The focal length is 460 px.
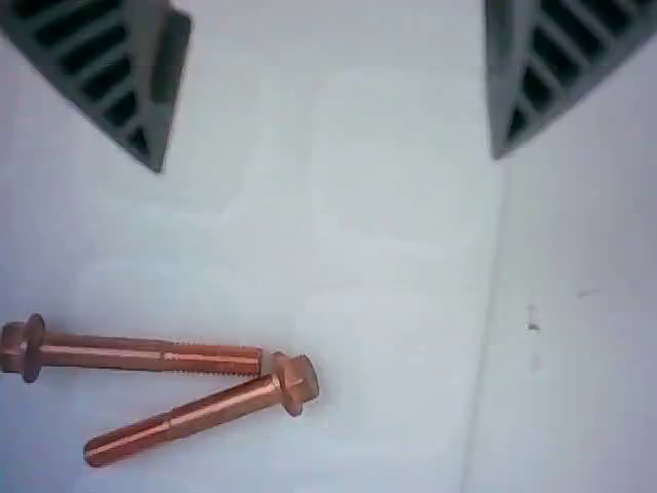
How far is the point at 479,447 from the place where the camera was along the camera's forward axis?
0.168 meters

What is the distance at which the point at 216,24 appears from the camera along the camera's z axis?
0.178 m

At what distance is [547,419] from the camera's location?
6.65 inches

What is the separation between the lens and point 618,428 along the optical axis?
6.66 inches
